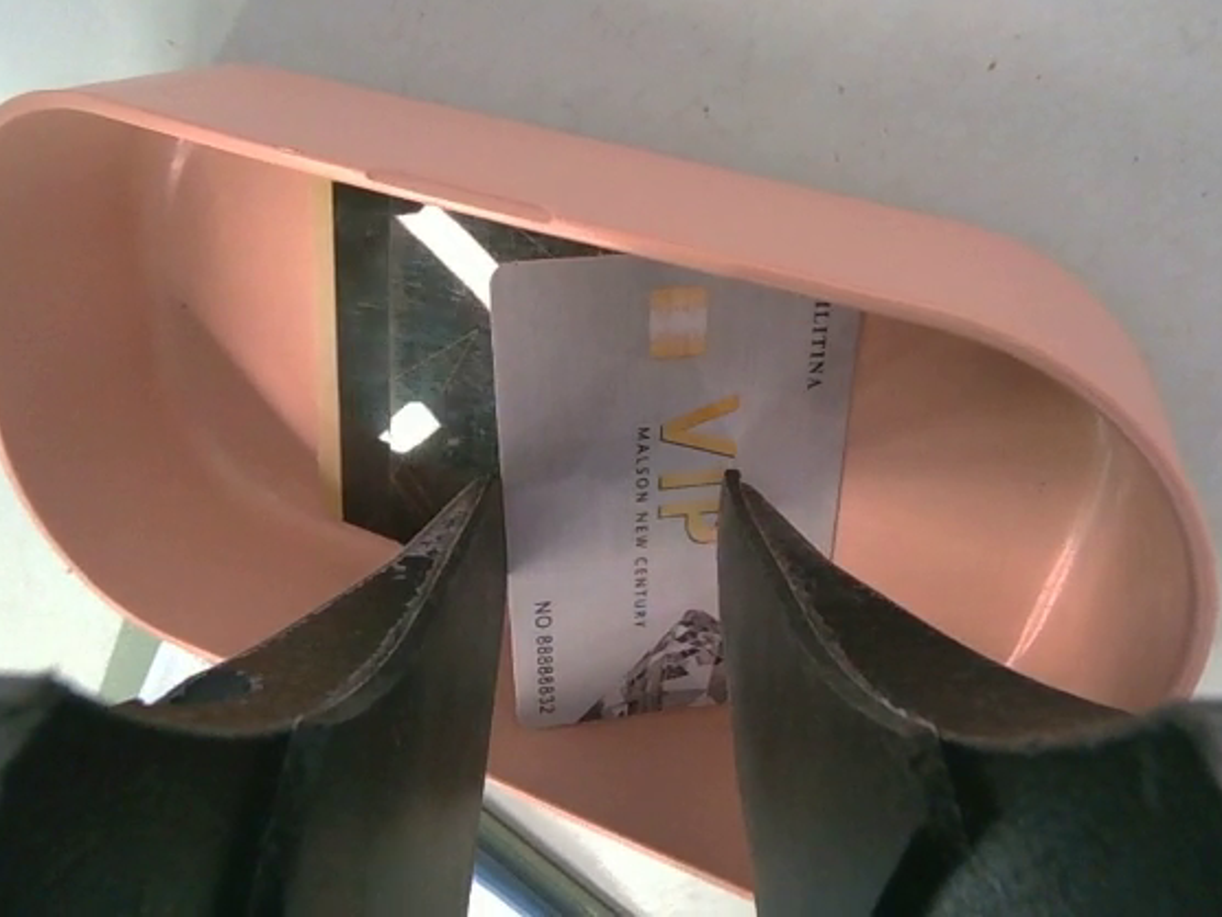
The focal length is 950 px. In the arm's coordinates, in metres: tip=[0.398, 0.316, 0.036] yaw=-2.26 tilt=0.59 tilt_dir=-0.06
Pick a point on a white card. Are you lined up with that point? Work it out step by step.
White card: pixel (650, 459)
Going straight down, the gripper lands at: (612, 497)
Error right in the image ≈ 0.006 m
Error up in the image ≈ 0.009 m
Image right, in the arm's axes = (cos(yaw), sin(yaw)) = (cos(-2.26), sin(-2.26)) = (-0.636, -0.772)
Image up, in the arm's axes = (-sin(yaw), cos(yaw)) = (0.772, -0.636)
Move = error right × image right + error up × image up = 0.006 × (-0.636, -0.772) + 0.009 × (0.772, -0.636) = (0.003, -0.010) m
New position = tip + move = (0.398, 0.316) + (0.003, -0.010) = (0.401, 0.306) m
Length of the move = √(0.003² + (-0.010)²) = 0.010 m
Lined up (within 0.02 m)? 0.010 < 0.02, so yes
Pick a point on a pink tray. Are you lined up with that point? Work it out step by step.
Pink tray: pixel (738, 224)
Going straight down, the gripper lands at: (612, 497)
Error right in the image ≈ 0.020 m
Error up in the image ≈ 0.048 m
Image right, in the arm's axes = (cos(yaw), sin(yaw)) = (cos(-2.26), sin(-2.26)) = (-0.636, -0.772)
Image up, in the arm's axes = (-sin(yaw), cos(yaw)) = (0.772, -0.636)
Move = error right × image right + error up × image up = 0.020 × (-0.636, -0.772) + 0.048 × (0.772, -0.636) = (0.024, -0.046) m
New position = tip + move = (0.398, 0.316) + (0.024, -0.046) = (0.422, 0.270) m
Length of the move = √(0.024² + (-0.046)²) = 0.052 m
Lined up (within 0.02 m)? 0.052 ≥ 0.02, so no
